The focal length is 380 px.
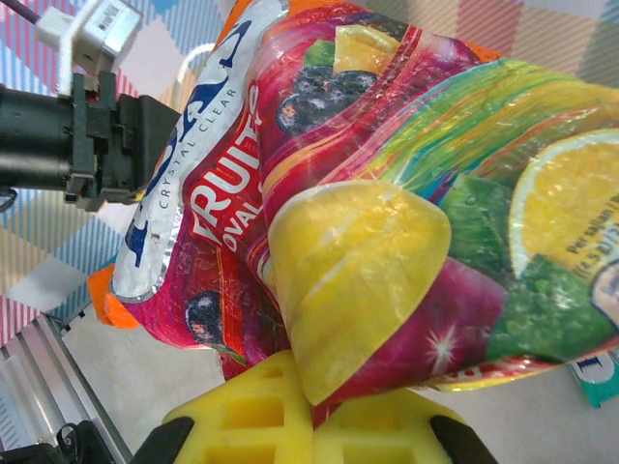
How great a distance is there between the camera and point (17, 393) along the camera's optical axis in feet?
1.832

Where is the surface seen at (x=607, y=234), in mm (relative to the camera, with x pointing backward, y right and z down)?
(-55, 44, 0)

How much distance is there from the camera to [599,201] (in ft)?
0.187

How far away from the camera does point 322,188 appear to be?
66 mm

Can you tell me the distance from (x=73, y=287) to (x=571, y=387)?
72.5 cm

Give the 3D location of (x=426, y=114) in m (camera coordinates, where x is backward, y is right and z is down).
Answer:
(-0.070, 0.022, -0.022)

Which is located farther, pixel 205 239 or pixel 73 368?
pixel 73 368

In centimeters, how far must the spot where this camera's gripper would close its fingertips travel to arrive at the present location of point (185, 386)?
47.3

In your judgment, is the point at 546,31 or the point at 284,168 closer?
the point at 284,168

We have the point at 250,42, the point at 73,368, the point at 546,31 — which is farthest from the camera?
the point at 73,368

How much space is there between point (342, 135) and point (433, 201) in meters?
0.021

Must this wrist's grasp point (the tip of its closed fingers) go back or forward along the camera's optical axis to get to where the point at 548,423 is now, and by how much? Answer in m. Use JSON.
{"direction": "forward", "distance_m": 0.298}

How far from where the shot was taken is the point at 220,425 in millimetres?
62

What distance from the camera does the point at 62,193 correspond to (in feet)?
1.793

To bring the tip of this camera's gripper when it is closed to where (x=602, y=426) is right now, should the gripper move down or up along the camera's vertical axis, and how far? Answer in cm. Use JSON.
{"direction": "down", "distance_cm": 16.0}

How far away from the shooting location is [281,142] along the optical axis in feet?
0.240

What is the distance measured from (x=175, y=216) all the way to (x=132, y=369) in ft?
1.719

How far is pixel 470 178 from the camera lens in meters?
0.063

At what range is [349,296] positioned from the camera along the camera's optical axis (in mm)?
59

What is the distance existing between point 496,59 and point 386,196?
0.038 m

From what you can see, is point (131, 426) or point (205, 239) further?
point (131, 426)

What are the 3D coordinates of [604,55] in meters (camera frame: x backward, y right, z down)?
(-0.455, 0.361, -0.215)

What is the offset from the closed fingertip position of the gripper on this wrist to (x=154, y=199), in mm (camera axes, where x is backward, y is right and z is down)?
(-7, -41, -44)

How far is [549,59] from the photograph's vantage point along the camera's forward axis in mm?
502

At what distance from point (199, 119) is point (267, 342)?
0.060 m

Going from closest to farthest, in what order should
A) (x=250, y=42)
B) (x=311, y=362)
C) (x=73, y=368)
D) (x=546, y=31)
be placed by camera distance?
(x=311, y=362), (x=250, y=42), (x=546, y=31), (x=73, y=368)

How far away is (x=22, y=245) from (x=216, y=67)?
59.1cm
